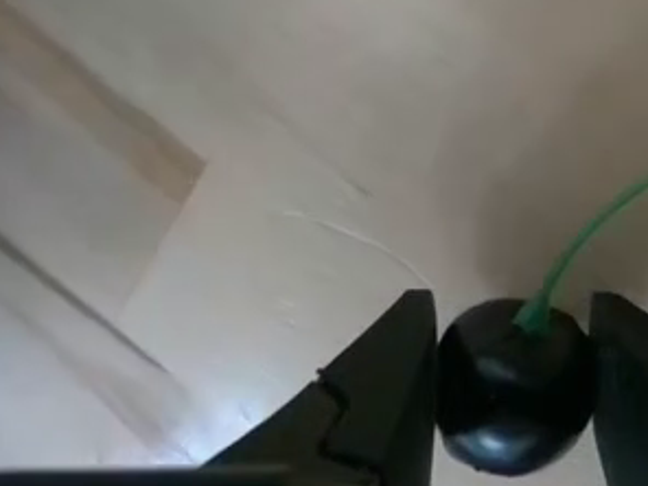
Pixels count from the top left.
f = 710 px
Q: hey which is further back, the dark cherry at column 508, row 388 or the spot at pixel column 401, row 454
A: The dark cherry at column 508, row 388.
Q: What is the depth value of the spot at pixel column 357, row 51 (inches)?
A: It's roughly 4.8 inches from the lens.
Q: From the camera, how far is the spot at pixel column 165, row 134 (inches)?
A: Depth: 5.7 inches.
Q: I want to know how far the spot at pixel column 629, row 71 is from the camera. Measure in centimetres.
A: 10.4 centimetres from the camera.
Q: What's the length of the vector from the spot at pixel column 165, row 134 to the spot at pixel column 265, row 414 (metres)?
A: 0.063 metres
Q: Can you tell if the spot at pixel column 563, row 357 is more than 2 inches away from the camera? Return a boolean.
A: True
